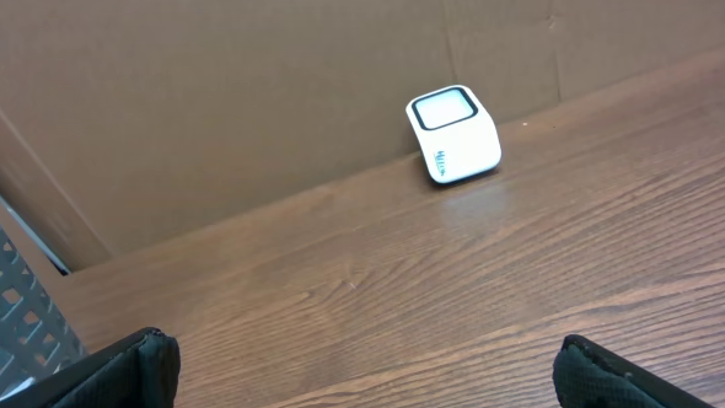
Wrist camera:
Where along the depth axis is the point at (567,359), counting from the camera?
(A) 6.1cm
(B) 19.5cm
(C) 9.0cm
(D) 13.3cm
C
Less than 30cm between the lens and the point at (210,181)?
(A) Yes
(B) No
B
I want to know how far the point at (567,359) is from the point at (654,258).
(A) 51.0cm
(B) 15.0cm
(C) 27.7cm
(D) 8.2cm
C
